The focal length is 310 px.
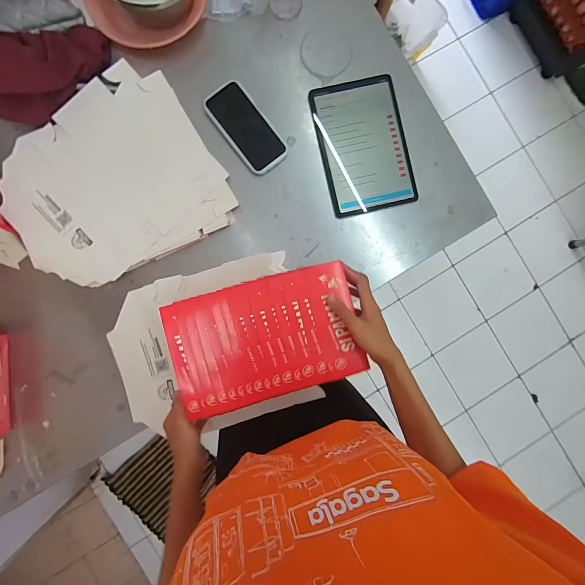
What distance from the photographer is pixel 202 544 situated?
0.829ft

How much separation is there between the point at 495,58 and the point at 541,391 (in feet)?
5.092

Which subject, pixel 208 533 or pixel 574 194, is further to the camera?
pixel 574 194

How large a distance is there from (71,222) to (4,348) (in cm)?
25.5

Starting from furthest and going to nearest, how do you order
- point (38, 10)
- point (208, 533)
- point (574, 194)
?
point (574, 194) → point (38, 10) → point (208, 533)

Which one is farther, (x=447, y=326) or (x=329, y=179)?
(x=447, y=326)

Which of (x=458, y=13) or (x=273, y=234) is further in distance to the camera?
(x=458, y=13)

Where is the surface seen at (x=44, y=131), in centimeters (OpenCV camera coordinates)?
(-43.8, -28.5, 54.8)

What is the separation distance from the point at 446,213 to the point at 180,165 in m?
0.511

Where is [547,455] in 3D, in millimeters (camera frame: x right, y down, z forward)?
(1154, 736, 1402)

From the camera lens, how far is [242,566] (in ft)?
0.748

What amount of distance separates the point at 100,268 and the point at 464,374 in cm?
155.8

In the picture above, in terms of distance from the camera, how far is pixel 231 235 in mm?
592

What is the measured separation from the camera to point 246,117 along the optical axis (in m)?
0.578

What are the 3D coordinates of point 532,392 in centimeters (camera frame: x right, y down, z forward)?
(114.7, 48.0, 148.3)

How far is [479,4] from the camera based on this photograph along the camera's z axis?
1.388m

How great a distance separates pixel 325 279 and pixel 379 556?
332 millimetres

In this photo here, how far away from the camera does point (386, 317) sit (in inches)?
57.33

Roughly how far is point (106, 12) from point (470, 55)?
1.569 metres

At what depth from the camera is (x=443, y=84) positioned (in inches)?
59.56

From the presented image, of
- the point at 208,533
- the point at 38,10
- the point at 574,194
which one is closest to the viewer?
the point at 208,533

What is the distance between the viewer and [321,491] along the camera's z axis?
27.6cm

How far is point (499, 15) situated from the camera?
140.7 cm
